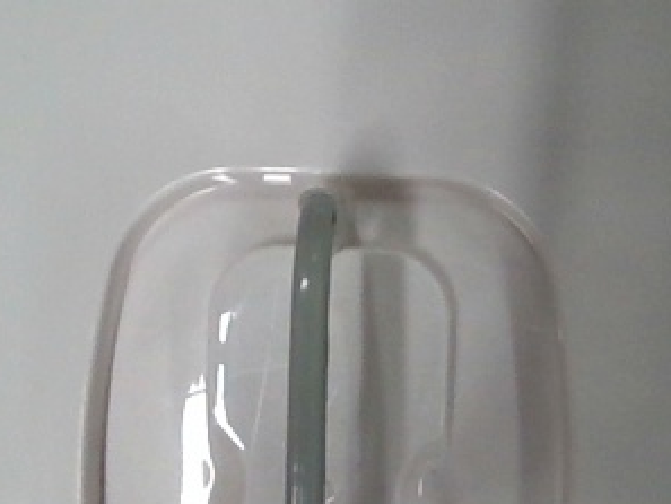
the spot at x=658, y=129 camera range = 0.199 m.
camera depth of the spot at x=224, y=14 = 0.214 m.
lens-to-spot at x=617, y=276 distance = 0.200 m.
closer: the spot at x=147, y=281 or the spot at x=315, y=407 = The spot at x=315, y=407.
